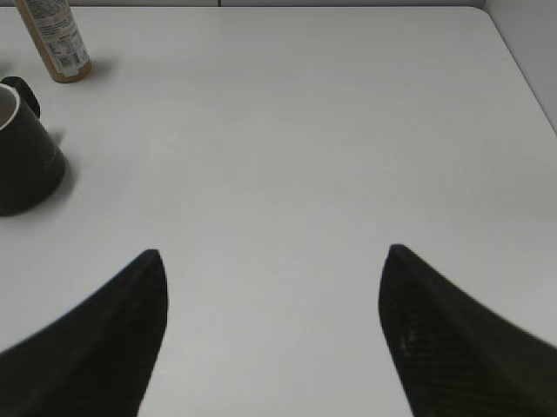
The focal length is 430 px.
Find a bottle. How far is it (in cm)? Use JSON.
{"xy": [49, 21], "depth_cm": 46.4}
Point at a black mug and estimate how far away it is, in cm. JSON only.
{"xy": [31, 160], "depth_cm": 37.4}
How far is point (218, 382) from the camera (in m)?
0.304
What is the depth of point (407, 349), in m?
0.103
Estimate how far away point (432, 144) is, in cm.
44.6
